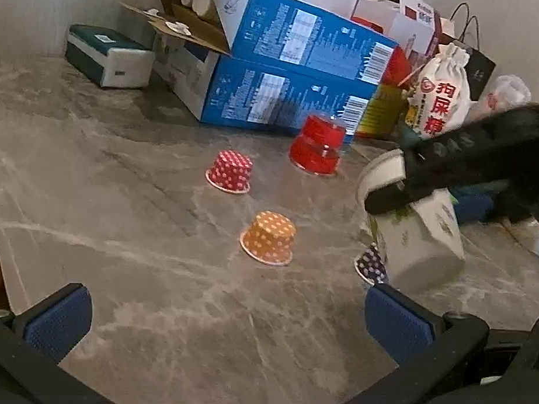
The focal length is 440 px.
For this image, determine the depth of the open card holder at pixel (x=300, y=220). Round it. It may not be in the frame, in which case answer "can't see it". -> can't see it
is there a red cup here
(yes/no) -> Yes
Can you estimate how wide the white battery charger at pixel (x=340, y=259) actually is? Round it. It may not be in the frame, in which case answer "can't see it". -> can't see it
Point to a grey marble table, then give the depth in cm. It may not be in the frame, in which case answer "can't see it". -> (x=122, y=183), 42cm
